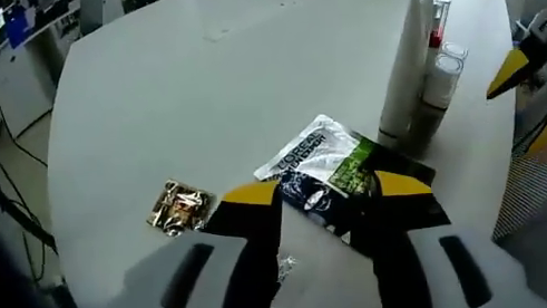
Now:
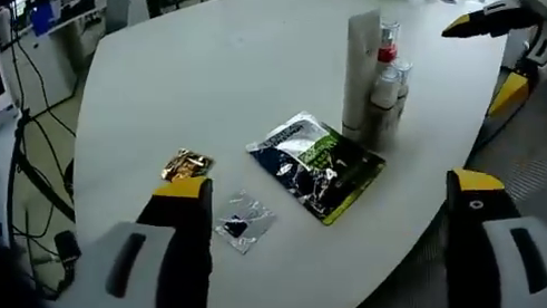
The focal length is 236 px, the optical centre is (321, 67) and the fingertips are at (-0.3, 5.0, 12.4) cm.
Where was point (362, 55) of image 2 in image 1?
[420, 41]
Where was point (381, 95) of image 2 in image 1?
[438, 92]
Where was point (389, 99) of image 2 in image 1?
[448, 97]
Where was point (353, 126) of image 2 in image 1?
[395, 132]
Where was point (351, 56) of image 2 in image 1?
[406, 43]
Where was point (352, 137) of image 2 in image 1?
[389, 145]
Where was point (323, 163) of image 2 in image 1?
[362, 184]
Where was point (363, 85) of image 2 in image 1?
[417, 80]
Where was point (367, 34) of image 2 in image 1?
[425, 13]
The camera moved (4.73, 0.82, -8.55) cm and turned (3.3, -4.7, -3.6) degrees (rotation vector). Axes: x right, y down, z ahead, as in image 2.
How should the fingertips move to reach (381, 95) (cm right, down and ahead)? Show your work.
Same point in image 1: (438, 92)
Lens distortion: too large to triangulate
Depth ≈ 26.4 cm
Right of the camera ≈ 7.0 cm
Down from the camera ≈ 3.1 cm
From the fingertips = (right, down, depth) - fingertips = (7.0, 3.1, 26.4) - (-0.3, 5.0, 12.4) = (7.3, -1.9, 14.0) cm
Is that point where the fingertips would close? no
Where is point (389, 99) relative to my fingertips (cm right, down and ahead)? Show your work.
Same point in image 1: (448, 97)
Lens distortion: too large to triangulate
Depth ≈ 26.2 cm
Right of the camera ≈ 7.9 cm
Down from the camera ≈ 3.7 cm
From the fingertips = (right, down, depth) - fingertips = (7.9, 3.7, 26.2) - (-0.3, 5.0, 12.4) = (8.2, -1.3, 13.8) cm
Is that point where the fingertips would close? no
